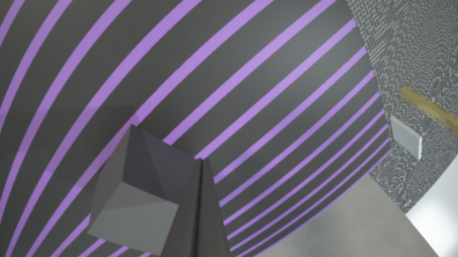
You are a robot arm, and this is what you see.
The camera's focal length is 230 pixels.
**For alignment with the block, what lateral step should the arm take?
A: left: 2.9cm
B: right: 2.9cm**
A

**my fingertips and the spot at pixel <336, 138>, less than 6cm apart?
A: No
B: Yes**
A

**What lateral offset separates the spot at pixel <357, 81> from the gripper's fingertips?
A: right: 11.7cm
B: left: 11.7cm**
A

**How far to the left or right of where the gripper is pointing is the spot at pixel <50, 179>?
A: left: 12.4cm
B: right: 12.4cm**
A

